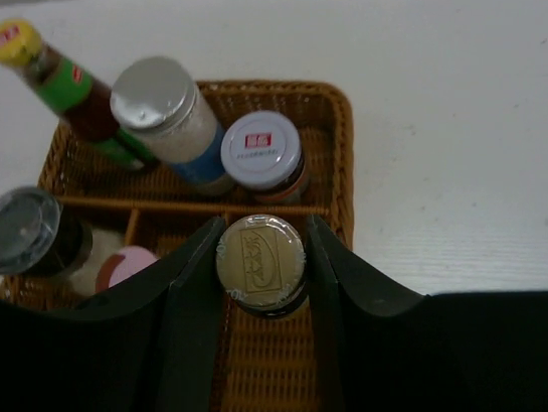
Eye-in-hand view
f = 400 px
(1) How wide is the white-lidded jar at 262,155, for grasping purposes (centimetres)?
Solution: 5.9 cm
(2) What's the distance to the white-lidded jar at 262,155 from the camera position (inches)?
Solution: 11.7 in
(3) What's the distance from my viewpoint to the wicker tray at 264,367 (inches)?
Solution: 12.8 in
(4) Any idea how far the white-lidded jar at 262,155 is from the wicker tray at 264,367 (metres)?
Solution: 0.175 m
